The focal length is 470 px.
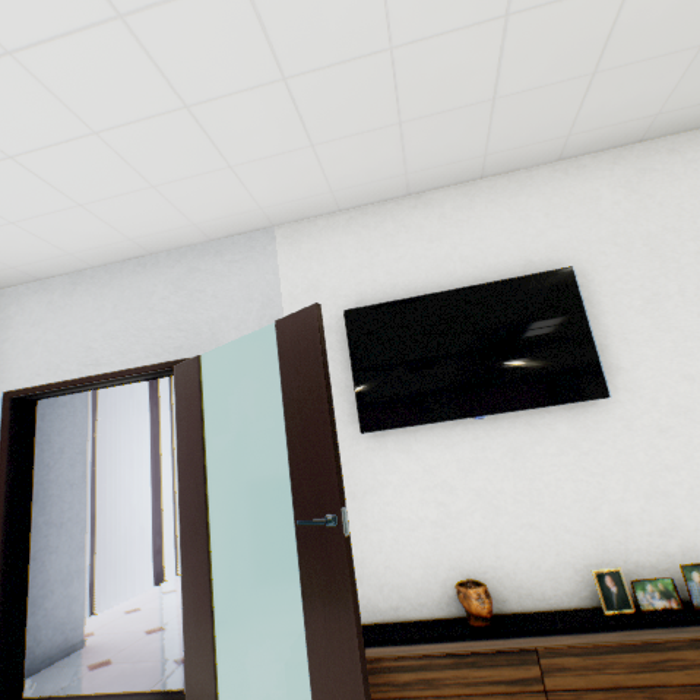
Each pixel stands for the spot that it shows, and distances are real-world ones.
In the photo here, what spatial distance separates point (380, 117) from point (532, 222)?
1264 mm

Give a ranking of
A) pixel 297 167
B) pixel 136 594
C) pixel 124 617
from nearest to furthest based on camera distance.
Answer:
pixel 297 167, pixel 124 617, pixel 136 594

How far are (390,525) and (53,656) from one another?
3231mm

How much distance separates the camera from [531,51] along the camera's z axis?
2185mm

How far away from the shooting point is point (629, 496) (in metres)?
2.66

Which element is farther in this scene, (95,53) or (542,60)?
(542,60)

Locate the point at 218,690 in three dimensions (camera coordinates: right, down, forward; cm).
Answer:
(-73, 187, 263)

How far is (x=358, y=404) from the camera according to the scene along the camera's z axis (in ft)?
9.70

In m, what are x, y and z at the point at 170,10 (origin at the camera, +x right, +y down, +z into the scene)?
(-0.69, -1.31, 1.72)

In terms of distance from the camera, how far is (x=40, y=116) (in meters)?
2.11

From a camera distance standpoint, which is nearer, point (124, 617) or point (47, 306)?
point (47, 306)

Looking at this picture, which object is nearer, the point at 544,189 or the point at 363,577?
the point at 363,577

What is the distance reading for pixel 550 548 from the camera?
2680 mm

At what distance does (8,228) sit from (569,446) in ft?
12.3

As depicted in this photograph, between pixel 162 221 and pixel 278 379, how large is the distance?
1339 mm

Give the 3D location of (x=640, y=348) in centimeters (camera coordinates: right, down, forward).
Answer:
(170, -2, 280)

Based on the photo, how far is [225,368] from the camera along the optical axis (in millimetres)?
3251

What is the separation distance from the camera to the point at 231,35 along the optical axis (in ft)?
6.11

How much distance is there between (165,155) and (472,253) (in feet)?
6.46

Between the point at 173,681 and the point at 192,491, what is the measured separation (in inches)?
55.0

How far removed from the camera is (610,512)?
8.74ft

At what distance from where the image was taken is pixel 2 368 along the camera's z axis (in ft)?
11.8

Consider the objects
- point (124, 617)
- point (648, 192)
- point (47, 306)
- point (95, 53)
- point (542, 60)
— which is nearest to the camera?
point (95, 53)
